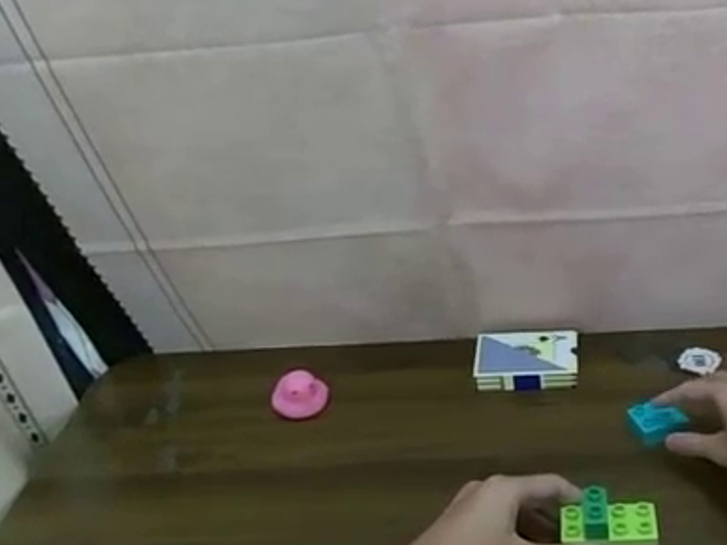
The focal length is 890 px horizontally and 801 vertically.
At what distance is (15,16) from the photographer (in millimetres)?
667

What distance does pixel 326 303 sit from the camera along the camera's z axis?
0.836 metres

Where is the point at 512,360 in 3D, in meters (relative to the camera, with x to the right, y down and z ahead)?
(0.131, 0.087, 0.786)

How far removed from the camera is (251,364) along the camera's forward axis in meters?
0.898

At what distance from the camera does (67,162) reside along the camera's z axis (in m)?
0.757

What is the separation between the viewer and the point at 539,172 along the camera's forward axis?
0.704 meters

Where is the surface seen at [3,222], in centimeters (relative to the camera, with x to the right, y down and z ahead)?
(-28.6, -4.6, 81.0)

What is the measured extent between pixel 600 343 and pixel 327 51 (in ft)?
1.292

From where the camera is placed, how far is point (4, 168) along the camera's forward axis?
0.770 meters

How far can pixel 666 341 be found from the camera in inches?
32.16

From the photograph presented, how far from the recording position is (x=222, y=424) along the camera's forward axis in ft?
2.695

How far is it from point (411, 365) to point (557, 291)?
0.510 feet

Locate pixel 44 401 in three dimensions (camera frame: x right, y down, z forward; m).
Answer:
(-0.276, 0.126, 0.878)

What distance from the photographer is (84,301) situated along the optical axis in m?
0.873
